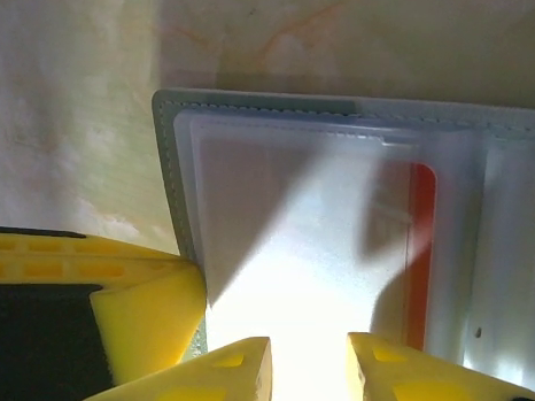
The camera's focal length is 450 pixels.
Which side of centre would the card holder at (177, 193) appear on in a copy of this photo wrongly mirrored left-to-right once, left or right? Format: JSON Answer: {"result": "right"}
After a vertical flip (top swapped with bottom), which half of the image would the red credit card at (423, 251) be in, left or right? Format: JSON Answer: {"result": "right"}
